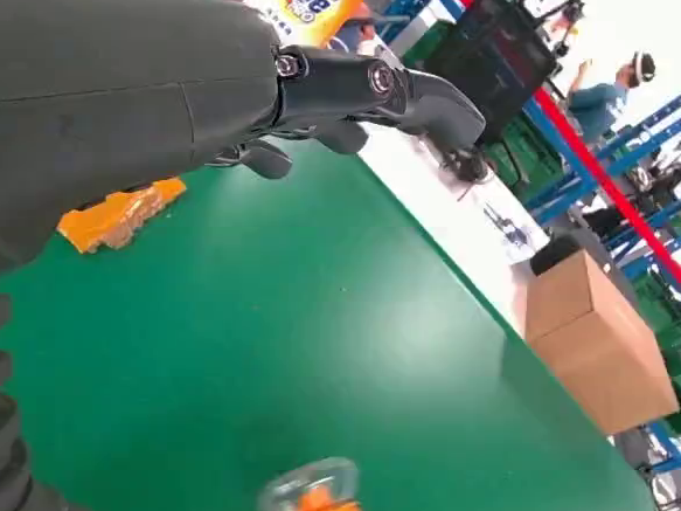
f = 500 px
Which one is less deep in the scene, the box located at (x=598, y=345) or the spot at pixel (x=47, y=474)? That would be the spot at pixel (x=47, y=474).
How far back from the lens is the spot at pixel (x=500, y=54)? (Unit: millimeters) Its depth is about 1777 mm.
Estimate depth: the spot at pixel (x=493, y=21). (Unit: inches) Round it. Around 69 in.
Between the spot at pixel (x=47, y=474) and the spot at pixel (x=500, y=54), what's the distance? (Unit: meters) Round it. About 1.88 m, straight-line.
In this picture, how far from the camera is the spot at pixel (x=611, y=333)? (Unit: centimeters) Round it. Estimated at 69 cm.
